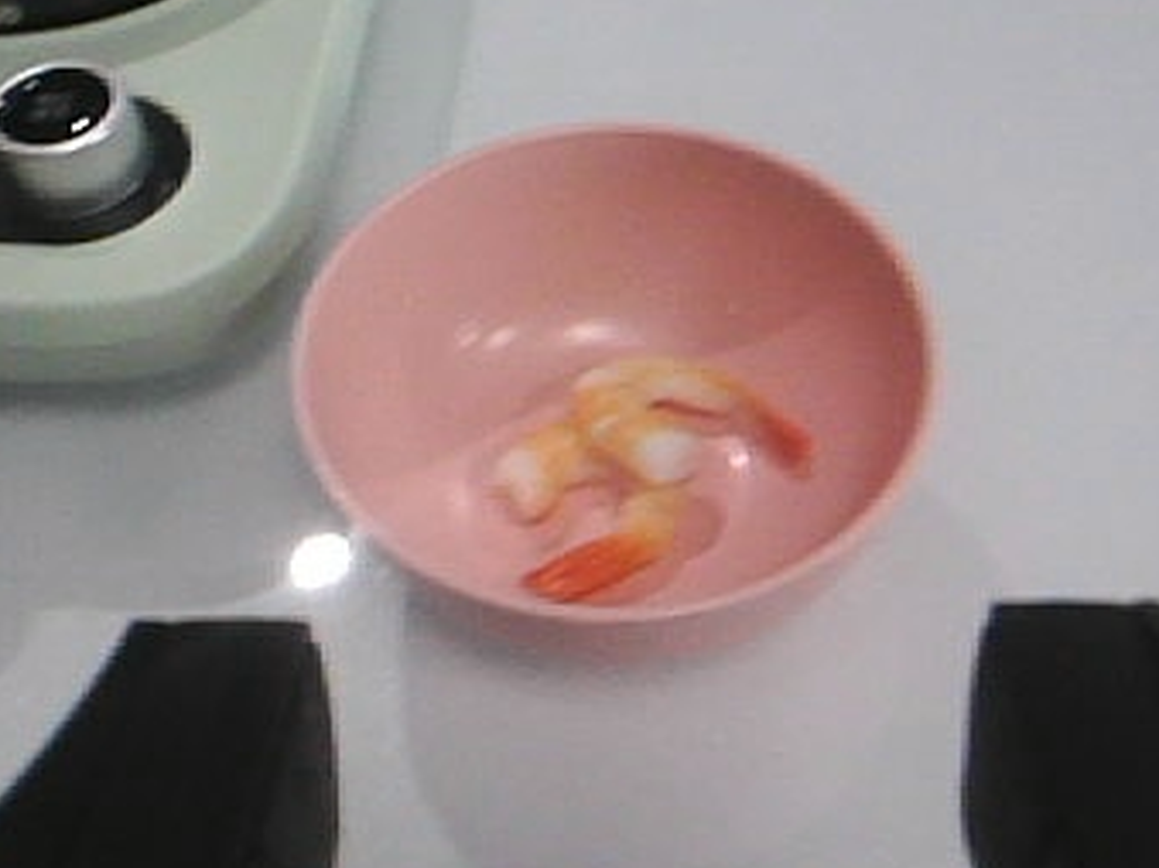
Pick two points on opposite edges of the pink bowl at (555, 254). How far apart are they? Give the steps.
True size: about 12.9 cm
Edges: (295, 374), (931, 374)
Size in pixels = 931 - 295 = 636 px
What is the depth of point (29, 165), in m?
0.361
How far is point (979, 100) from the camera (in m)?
0.477
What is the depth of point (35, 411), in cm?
41.0
